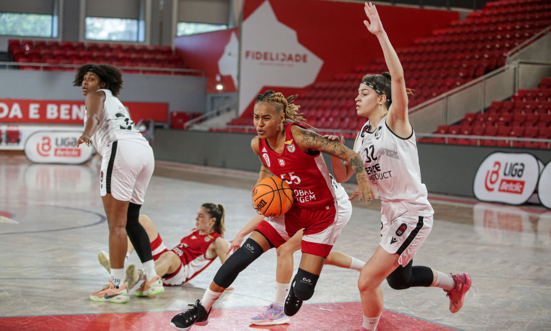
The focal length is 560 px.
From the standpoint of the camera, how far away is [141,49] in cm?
2761

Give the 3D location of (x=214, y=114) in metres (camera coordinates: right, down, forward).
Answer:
(-2.74, -2.30, 25.33)

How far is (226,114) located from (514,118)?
12.6m

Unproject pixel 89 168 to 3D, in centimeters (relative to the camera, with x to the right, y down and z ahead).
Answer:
(-576, 8, 1744)

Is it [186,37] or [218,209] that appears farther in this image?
[186,37]

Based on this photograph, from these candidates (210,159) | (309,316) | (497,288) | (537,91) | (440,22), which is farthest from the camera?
(440,22)

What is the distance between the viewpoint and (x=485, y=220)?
30.2 feet

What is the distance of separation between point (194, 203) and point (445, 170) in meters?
5.83

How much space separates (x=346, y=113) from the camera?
17.6m

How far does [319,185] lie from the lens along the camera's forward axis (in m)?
3.85

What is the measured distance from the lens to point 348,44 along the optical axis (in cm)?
2203

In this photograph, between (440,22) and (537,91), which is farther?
(440,22)

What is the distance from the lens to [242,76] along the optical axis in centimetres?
2108

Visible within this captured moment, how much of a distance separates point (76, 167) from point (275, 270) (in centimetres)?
1342

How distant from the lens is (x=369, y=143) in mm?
3699

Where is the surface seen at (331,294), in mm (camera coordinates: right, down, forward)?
(489, 1117, 4895)

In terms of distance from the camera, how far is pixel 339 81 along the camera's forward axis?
20438 millimetres

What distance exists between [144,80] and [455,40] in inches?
533

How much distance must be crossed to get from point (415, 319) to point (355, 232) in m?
3.58

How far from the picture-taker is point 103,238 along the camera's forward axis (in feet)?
22.9

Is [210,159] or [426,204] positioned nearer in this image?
[426,204]

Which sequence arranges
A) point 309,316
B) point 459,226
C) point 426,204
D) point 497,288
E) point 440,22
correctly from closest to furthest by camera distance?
point 426,204 < point 309,316 < point 497,288 < point 459,226 < point 440,22

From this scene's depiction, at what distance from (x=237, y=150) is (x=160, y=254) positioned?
13.1 meters
